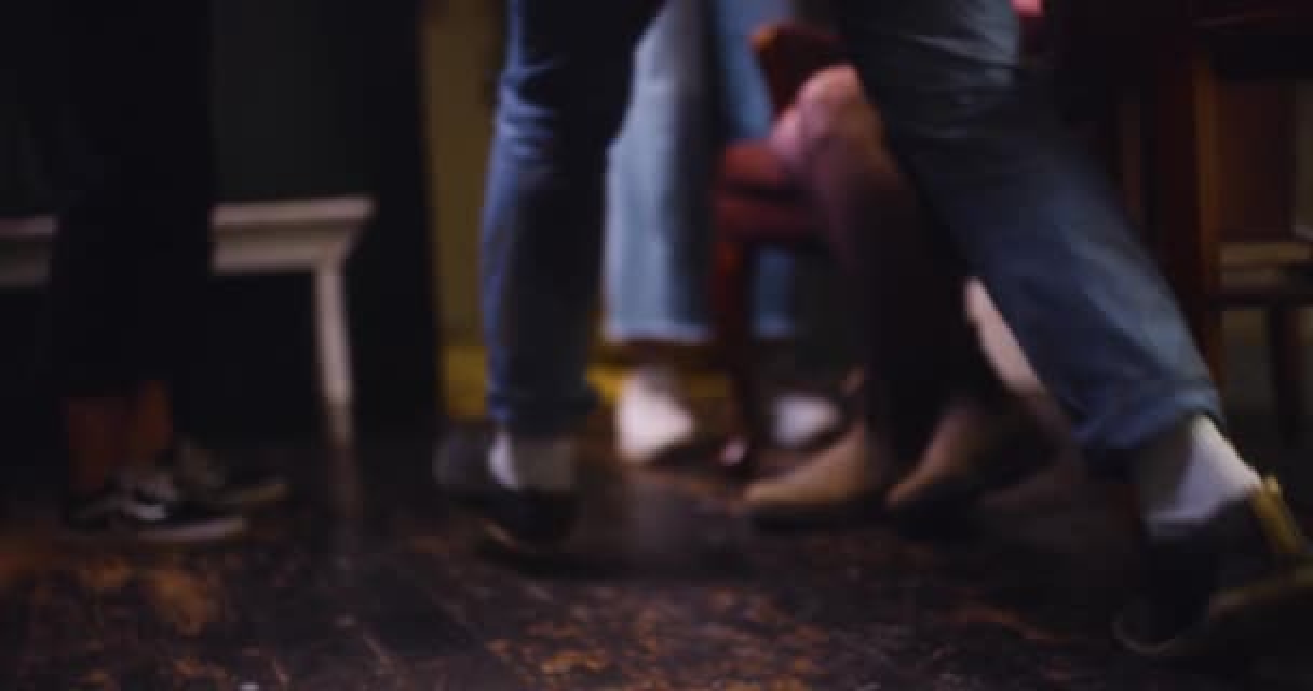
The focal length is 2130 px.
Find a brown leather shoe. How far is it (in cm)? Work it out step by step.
Position in the image: (970, 458)
Endpoints: (888, 510), (1035, 419)
Apparent span = sqrt((1035 - 888)^2 + (510 - 419)^2) = 173 px
Actual span: about 21.9 cm
Depth = focal length * actual span / apparent span = 2130 * 21.9 / 173 = 269.6 cm
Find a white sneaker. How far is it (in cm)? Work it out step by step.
Position in the image: (651, 415)
Endpoints: (646, 463), (657, 366)
Apparent span = sqrt((657 - 646)^2 + (463 - 366)^2) = 98 px
Actual span: about 16.4 cm
Depth = focal length * actual span / apparent span = 2130 * 16.4 / 98 = 356.4 cm
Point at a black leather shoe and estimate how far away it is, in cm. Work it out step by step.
Position in the image: (502, 502)
Endpoints: (437, 452), (564, 540)
Apparent span = sqrt((564 - 437)^2 + (540 - 452)^2) = 155 px
Actual span: about 19.6 cm
Depth = focal length * actual span / apparent span = 2130 * 19.6 / 155 = 269.3 cm
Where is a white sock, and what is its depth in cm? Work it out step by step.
Position in the image: (1188, 476)
Endpoints: (1141, 512), (1232, 445)
Apparent span = sqrt((1232 - 1141)^2 + (512 - 445)^2) = 113 px
Actual span: about 10.9 cm
Depth = focal length * actual span / apparent span = 2130 * 10.9 / 113 = 205.5 cm
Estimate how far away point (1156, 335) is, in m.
2.08
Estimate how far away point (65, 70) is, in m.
2.80
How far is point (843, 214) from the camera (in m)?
2.77
